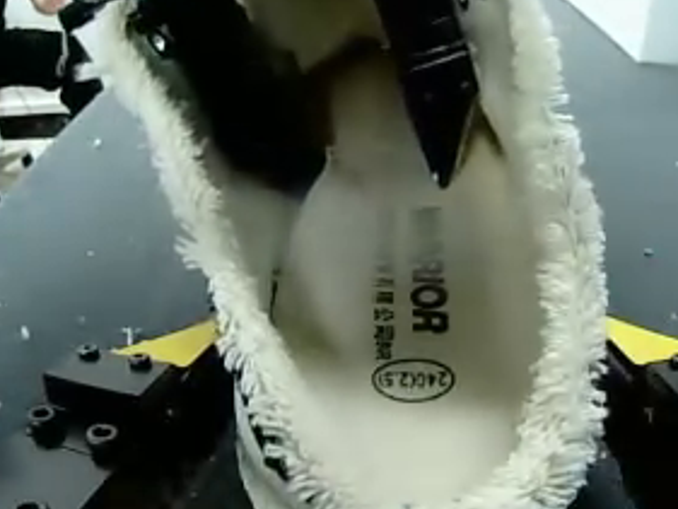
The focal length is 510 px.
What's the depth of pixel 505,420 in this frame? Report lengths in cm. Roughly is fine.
9
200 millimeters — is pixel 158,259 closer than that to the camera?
yep
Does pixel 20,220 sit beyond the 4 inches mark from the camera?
yep
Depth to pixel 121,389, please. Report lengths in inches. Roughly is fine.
3
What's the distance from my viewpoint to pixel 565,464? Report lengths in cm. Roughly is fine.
7
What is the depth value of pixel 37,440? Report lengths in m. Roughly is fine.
0.07
